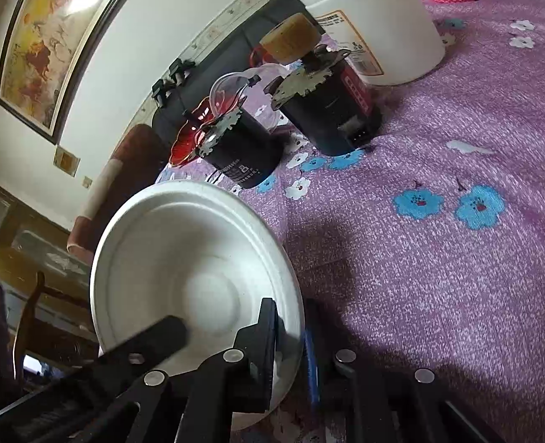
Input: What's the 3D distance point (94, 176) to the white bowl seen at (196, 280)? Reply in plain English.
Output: The distance from point (94, 176) to the white bowl seen at (196, 280) is 2532mm.
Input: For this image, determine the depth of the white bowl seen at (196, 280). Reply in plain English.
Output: In this image, the depth of the white bowl seen at (196, 280) is roughly 156mm.
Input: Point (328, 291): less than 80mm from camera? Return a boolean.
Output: false
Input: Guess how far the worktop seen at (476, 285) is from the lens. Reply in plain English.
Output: Relative to the camera, the worktop seen at (476, 285) sits at a depth of 74mm.
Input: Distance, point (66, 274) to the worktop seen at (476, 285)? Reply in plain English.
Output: Going straight from point (66, 274) to the worktop seen at (476, 285) covers 3511mm.
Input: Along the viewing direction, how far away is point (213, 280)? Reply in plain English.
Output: From the lens, point (213, 280) is about 153mm away.
